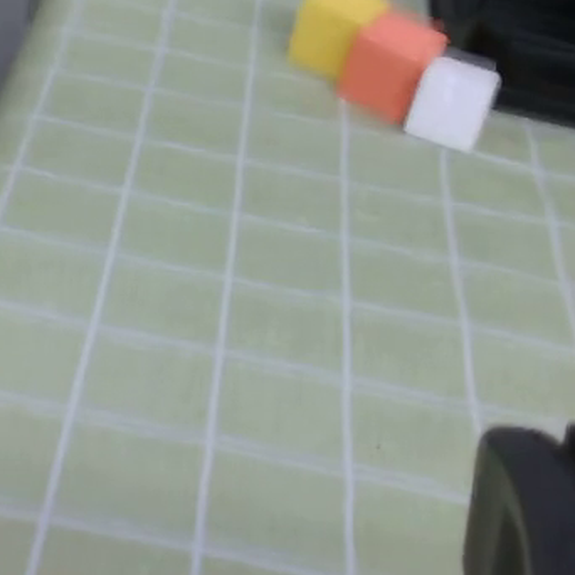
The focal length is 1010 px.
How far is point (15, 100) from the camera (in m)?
0.475
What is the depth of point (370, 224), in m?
0.445
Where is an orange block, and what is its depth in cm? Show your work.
Pixel: (390, 54)
Edges: (363, 107), (414, 16)
Size in pixels = √((414 - 363)² + (107 - 16)²) = 104 px
Actual size ≈ 5.2 cm
Depth = focal length × actual size / size in pixels = 1010 × 5.2 / 104 = 50.5 cm
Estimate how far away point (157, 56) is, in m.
0.518
